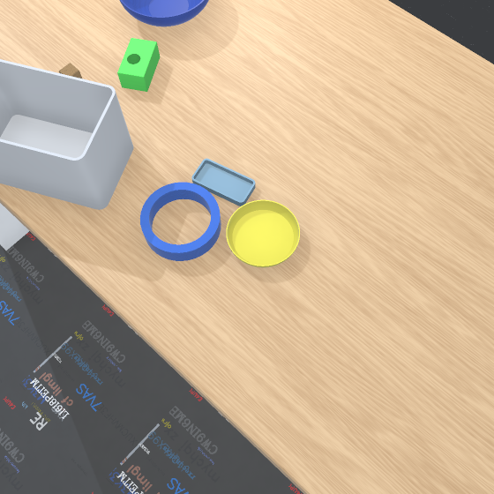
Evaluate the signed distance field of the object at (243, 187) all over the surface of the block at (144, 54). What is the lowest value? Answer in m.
0.146 metres
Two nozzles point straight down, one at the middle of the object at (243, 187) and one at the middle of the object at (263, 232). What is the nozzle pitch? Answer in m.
0.093 metres
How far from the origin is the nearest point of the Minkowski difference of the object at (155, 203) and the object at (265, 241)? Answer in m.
0.009 metres
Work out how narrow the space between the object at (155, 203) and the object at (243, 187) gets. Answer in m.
0.009 metres
